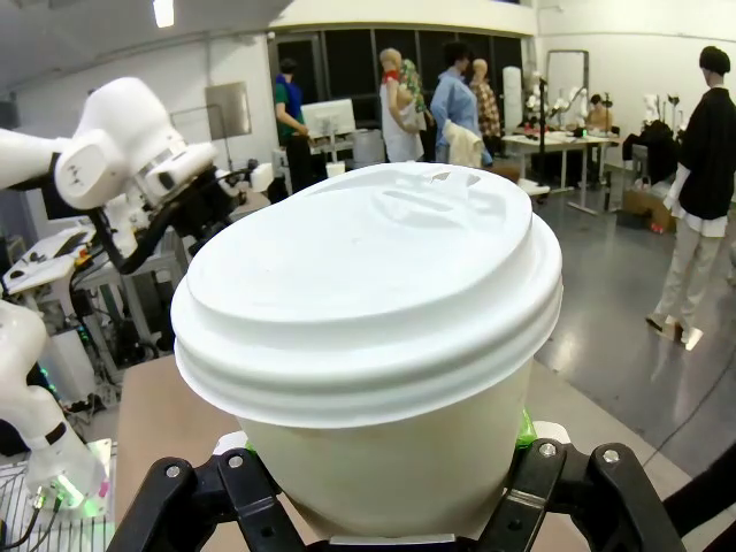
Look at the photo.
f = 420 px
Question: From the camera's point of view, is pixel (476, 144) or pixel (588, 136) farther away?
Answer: Pixel (588, 136).

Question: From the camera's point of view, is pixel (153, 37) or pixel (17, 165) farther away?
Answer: Pixel (153, 37).

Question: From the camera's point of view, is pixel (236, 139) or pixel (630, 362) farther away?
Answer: Pixel (236, 139).

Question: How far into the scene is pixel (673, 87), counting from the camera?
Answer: About 13.1 ft.

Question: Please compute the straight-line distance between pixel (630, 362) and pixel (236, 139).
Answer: About 18.7 ft.

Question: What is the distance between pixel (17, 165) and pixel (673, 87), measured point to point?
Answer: About 20.4 ft.

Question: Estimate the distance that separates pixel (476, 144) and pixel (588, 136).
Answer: About 8.7 ft.

